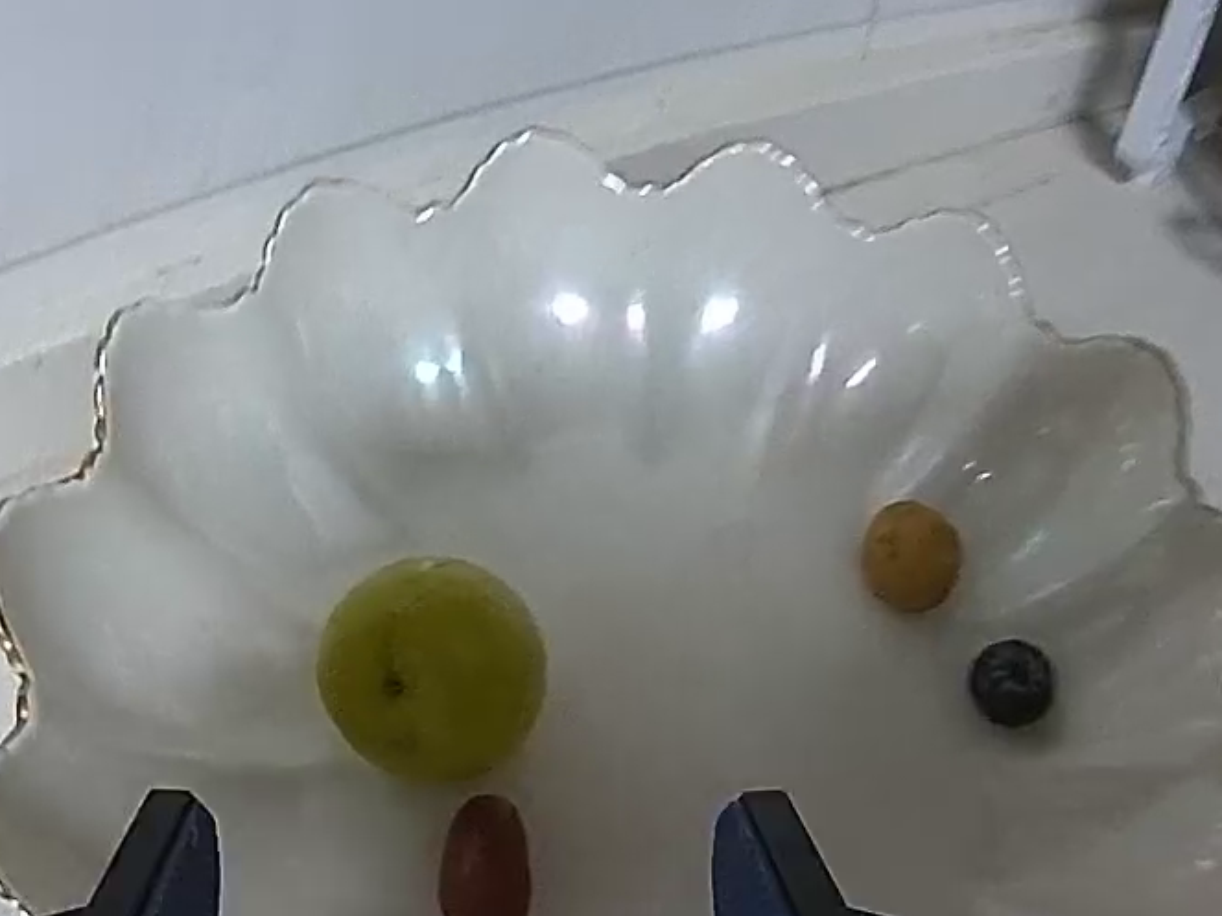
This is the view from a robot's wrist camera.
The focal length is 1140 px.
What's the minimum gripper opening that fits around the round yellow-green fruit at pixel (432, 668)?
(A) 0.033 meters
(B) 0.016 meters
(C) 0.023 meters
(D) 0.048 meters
(D) 0.048 meters
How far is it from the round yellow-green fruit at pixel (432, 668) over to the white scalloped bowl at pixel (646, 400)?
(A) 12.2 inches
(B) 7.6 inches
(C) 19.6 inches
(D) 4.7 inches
(D) 4.7 inches
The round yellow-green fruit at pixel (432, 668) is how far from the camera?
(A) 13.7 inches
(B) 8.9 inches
(B) 8.9 inches
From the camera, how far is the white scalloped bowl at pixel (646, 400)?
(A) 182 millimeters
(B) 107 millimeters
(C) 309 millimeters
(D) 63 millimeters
(C) 309 millimeters
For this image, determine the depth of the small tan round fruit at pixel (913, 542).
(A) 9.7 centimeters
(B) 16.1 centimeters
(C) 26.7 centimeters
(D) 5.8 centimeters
(C) 26.7 centimeters
